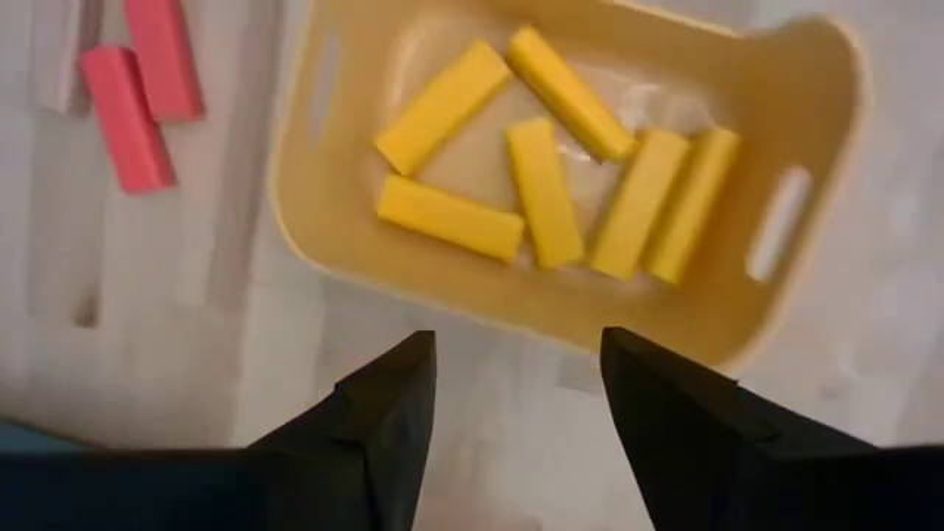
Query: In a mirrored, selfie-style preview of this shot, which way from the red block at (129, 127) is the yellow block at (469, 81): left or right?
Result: left
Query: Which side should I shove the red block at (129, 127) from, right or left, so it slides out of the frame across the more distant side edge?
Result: left
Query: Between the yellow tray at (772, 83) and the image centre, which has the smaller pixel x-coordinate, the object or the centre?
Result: the centre
